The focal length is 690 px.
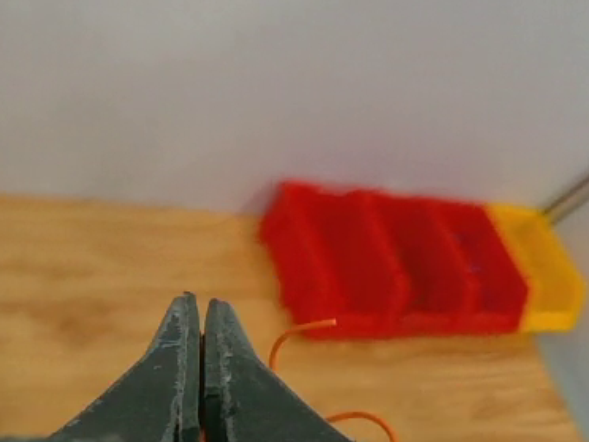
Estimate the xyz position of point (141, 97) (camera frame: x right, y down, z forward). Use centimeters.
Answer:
(-14.5, -11.6, 63.4)

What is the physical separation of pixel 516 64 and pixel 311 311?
0.349 meters

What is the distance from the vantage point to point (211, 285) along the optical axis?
2.475ft

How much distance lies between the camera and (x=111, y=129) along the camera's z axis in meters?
0.656

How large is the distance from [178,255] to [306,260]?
0.142 metres

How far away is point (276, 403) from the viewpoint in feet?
0.294

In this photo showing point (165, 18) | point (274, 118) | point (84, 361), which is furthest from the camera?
point (274, 118)

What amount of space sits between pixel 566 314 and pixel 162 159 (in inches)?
24.76

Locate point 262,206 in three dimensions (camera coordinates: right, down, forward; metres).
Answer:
(-0.043, -0.017, 0.852)

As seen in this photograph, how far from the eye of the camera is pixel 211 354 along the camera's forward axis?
107mm

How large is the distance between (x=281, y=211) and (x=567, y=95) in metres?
0.372

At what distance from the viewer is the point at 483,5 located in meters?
0.686

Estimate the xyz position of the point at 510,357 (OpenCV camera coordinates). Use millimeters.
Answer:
(290, 186, 969)

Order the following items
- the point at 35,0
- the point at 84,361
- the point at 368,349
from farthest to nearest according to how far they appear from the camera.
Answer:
the point at 368,349 → the point at 84,361 → the point at 35,0

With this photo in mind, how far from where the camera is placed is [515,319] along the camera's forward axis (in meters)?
0.951

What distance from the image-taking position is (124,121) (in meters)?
0.653

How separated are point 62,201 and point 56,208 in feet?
0.041

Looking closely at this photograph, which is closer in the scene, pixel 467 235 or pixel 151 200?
pixel 151 200

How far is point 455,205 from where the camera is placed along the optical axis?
0.976 m

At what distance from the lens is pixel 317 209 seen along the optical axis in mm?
859

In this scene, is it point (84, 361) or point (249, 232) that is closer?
point (84, 361)

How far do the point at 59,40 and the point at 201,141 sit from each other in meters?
0.203
